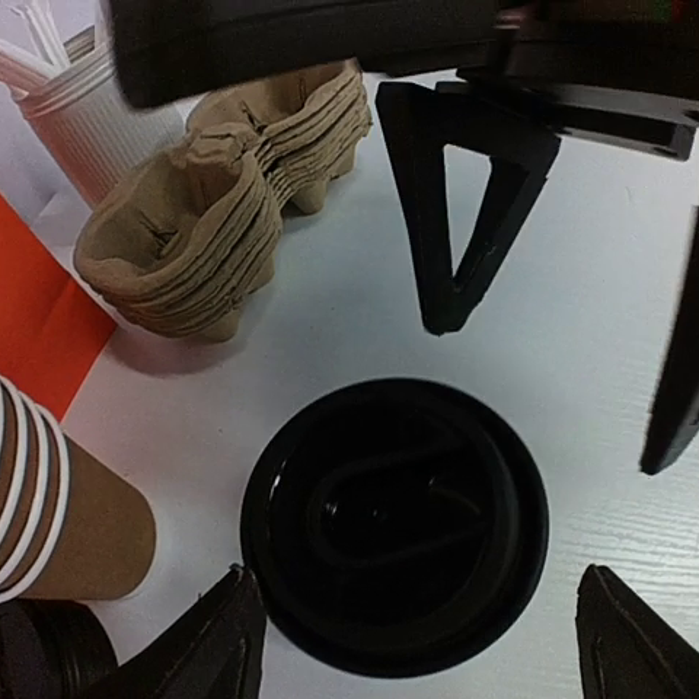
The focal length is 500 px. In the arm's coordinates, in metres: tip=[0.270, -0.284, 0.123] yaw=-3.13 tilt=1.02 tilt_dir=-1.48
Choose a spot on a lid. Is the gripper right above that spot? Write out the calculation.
Lid: pixel (395, 517)
Spot straight below the gripper: (432, 601)
Gap right in the image ≈ -0.010 m
Gap up in the image ≈ 0.021 m
Image right, in the arm's axes = (cos(yaw), sin(yaw)) = (cos(-3.13), sin(-3.13)) = (-1.000, -0.012)
Image up, in the arm's axes = (-sin(yaw), cos(yaw)) = (0.012, -1.000)
Move = gap right × image right + gap up × image up = -0.010 × (-1.000, -0.012) + 0.021 × (0.012, -1.000) = (0.010, -0.021) m
Goal = tip + move = (0.270, -0.284) + (0.010, -0.021) = (0.280, -0.305) m
Length of the move = √(0.010² + (-0.021)²) = 0.023 m
Lined up (within 0.02 m)? 0.023 ≥ 0.02, so no
